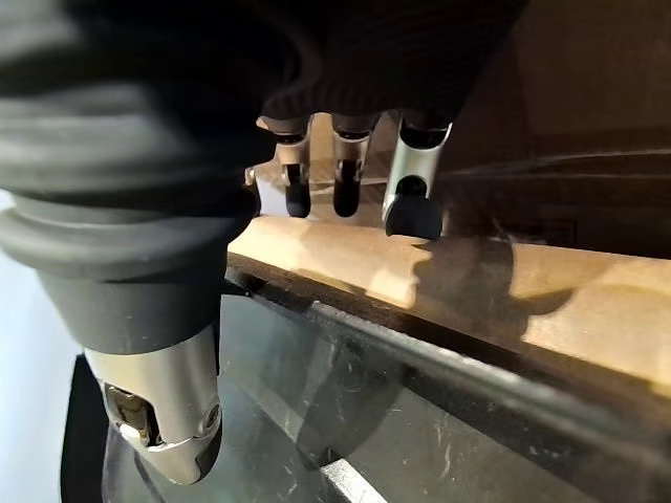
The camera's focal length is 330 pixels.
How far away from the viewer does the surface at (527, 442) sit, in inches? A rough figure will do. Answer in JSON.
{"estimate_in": 3}
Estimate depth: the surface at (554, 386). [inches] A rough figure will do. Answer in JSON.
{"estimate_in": 3}
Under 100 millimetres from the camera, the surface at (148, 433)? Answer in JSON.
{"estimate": true}
